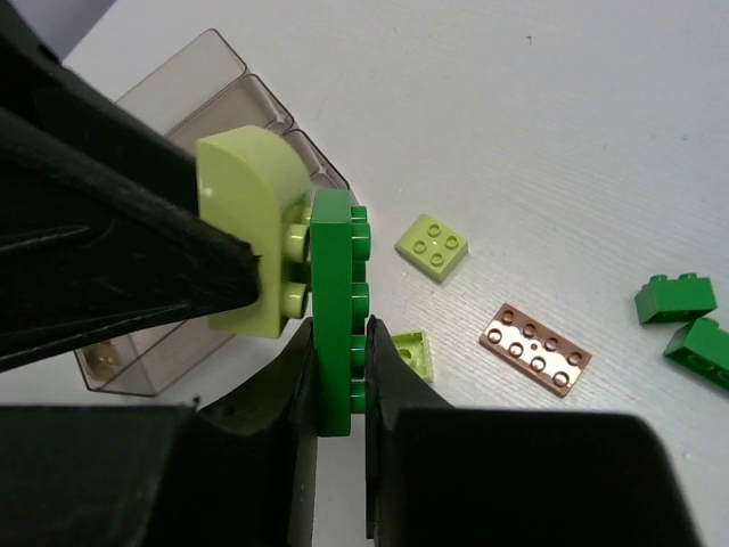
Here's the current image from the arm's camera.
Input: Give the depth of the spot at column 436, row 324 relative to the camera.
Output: Around 32 centimetres.
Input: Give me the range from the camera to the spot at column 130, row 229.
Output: Around 9 centimetres.
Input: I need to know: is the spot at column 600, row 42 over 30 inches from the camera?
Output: No.
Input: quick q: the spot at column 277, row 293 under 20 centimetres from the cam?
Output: Yes.
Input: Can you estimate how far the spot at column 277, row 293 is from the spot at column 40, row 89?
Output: Around 8 centimetres.
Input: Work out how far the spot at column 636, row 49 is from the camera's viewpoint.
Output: Around 35 centimetres.
